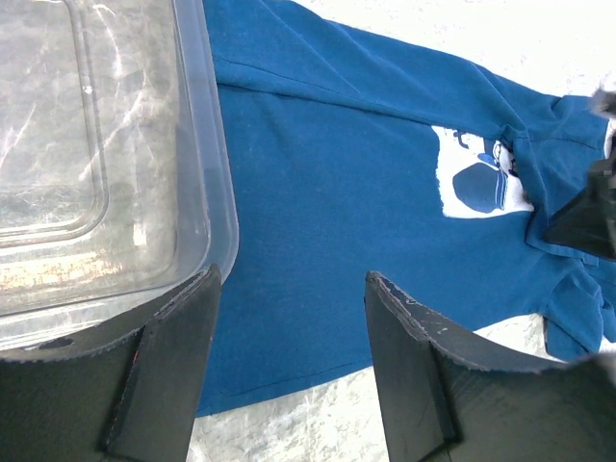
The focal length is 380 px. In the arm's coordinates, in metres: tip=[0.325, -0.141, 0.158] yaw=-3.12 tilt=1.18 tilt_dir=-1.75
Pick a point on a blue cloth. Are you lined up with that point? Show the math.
Blue cloth: pixel (371, 143)
Going straight down, the gripper lands at: (212, 301)
Error right in the picture ≈ 0.137 m
Error up in the picture ≈ 0.155 m
Picture right, in the arm's axes = (cos(yaw), sin(yaw)) = (cos(-3.12), sin(-3.12)) = (-1.000, -0.022)
Picture up, in the arm's axes = (-sin(yaw), cos(yaw)) = (0.022, -1.000)
Move = error right × picture right + error up × picture up = 0.137 × (-1.000, -0.022) + 0.155 × (0.022, -1.000) = (-0.134, -0.158) m
New position = tip + move = (0.325, -0.141) + (-0.134, -0.158) = (0.191, -0.299) m
Length of the move = √((-0.134)² + (-0.158)²) = 0.207 m
Lined up (within 0.02 m)? 0.207 ≥ 0.02, so no
